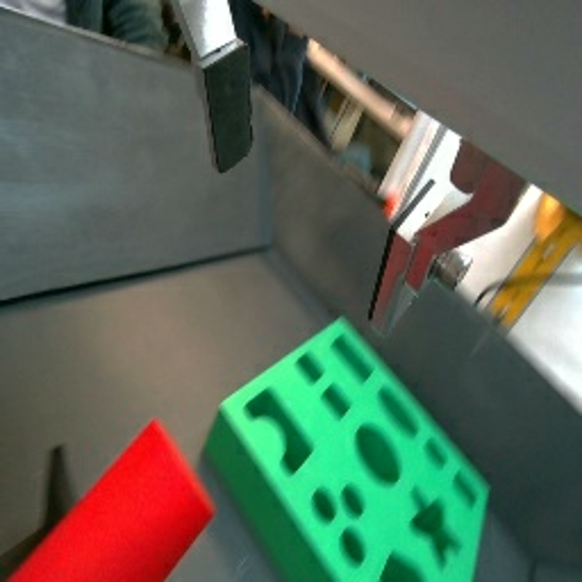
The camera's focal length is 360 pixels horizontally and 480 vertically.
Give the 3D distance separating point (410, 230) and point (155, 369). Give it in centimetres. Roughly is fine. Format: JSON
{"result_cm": 31}
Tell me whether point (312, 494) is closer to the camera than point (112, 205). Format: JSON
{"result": true}
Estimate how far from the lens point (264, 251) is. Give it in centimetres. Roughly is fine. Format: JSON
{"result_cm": 60}
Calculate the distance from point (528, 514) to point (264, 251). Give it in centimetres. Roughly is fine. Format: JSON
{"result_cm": 46}
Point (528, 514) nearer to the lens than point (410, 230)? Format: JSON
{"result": false}
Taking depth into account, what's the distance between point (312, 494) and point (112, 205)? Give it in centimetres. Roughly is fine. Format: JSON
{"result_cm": 32}
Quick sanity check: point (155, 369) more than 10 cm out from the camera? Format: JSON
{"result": true}
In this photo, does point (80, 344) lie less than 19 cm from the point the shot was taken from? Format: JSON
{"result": false}
